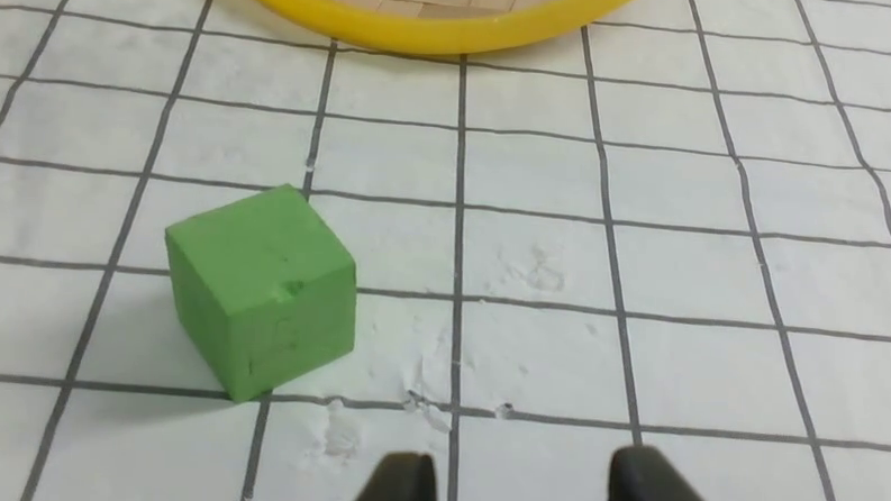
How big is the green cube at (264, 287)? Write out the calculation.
Physical size ≈ 4.6 cm
Endpoints: (226, 205), (305, 372)
Size in the image = √((305 − 226)² + (372 − 205)²) = 185 px
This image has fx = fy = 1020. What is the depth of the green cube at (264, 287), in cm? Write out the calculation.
Distance = focal length × physical size / size in the image = 1020 × 4.6 / 185 = 25.4 cm
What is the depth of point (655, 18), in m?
0.416
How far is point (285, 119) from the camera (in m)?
0.339
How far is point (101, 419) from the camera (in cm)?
24.7
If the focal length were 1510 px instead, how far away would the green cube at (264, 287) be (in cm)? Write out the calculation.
Distance = focal length × physical size / size in the image = 1510 × 4.6 / 185 = 37.5 cm
